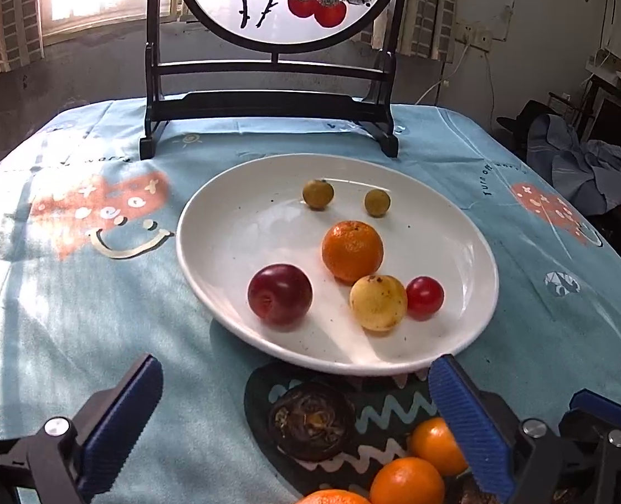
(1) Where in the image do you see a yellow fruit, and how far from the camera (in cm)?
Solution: (378, 303), 20 centimetres
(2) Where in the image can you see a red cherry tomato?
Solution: (425, 298)
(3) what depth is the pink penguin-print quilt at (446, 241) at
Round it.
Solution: Pink penguin-print quilt not visible
